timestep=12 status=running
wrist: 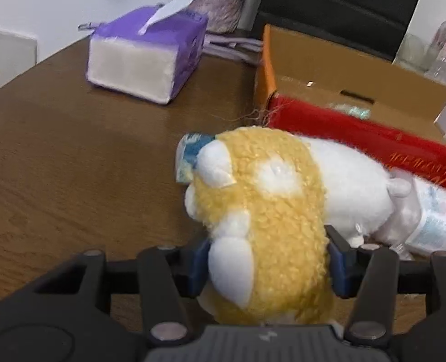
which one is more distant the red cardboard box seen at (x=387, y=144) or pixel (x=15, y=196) the red cardboard box seen at (x=387, y=144)
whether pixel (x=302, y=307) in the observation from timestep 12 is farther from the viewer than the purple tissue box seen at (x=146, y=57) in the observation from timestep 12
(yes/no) no
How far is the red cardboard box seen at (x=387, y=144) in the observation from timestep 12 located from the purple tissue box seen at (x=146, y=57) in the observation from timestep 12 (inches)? approximately 9.5 in
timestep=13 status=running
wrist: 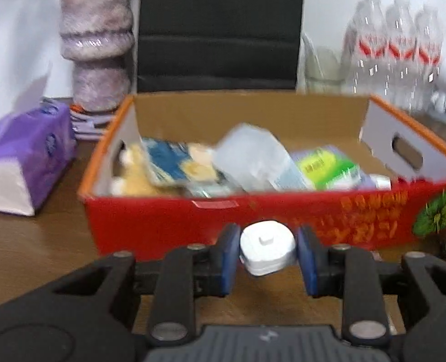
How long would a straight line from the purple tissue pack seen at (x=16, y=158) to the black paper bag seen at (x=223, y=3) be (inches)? approximately 14.3 in
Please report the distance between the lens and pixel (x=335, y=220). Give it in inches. approximately 9.6 in
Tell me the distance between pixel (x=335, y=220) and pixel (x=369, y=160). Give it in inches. approximately 8.3 in
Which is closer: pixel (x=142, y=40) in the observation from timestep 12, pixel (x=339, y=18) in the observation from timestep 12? pixel (x=142, y=40) in the observation from timestep 12
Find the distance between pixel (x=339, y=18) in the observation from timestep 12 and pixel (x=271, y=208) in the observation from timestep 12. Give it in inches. approximately 19.8 in
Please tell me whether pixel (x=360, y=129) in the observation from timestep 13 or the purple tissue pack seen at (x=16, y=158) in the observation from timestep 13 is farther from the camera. pixel (x=360, y=129) in the observation from timestep 13
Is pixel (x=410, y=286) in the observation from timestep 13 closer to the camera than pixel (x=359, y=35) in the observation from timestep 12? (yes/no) yes
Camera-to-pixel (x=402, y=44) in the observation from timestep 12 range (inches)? approximately 22.6 in
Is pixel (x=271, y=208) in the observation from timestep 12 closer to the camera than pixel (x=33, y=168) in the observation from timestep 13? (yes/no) yes
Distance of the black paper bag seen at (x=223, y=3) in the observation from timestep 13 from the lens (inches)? approximately 18.2 in
